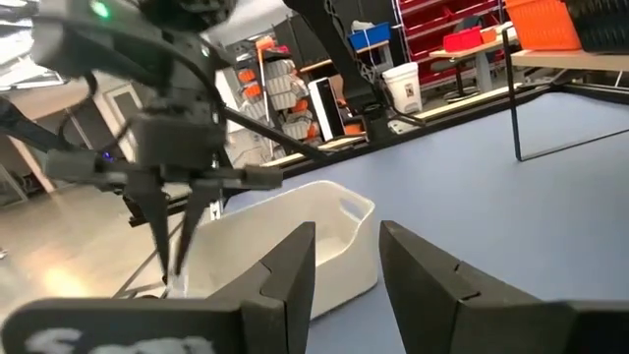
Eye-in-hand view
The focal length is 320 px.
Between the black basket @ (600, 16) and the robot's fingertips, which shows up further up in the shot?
The black basket @ (600, 16).
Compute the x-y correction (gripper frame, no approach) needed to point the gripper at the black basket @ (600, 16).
21.7 centimeters right, 8.8 centimeters up.
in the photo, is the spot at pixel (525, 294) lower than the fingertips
Yes.
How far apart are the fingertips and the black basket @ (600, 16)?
Approx. 30.0 centimeters.
